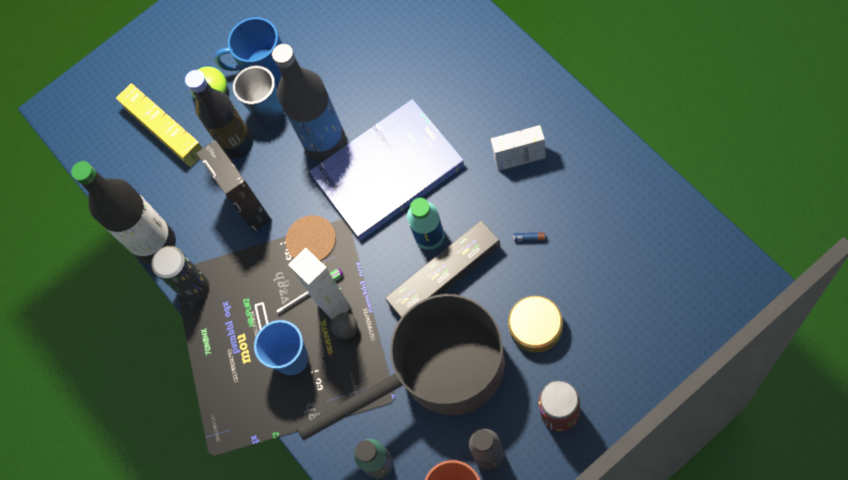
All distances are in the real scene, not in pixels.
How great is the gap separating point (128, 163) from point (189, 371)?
0.89 m

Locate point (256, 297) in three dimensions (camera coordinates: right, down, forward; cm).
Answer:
(-27.8, 9.5, 181.2)

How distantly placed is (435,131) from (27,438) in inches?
57.40

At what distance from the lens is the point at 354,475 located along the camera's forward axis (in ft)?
5.54

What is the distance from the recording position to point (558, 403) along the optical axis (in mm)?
1592

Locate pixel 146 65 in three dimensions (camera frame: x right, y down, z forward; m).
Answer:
(-0.509, -0.320, 2.005)

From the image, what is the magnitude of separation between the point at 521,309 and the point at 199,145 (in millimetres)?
633

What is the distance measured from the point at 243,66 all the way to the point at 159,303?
105.8cm

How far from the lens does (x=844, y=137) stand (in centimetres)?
269.3

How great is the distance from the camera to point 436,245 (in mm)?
1797

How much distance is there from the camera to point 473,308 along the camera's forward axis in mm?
1695

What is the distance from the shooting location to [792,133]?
8.903 ft

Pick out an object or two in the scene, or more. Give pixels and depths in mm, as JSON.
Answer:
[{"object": "cup", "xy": [281, 347], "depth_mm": 1766}, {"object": "bottle", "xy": [124, 213], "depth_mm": 1684}]

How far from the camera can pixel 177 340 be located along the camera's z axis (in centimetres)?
272.6

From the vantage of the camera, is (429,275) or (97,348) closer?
(429,275)

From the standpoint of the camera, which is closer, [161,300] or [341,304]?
[341,304]

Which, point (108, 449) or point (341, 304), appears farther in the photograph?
point (108, 449)

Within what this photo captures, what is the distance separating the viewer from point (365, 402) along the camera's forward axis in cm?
162.2
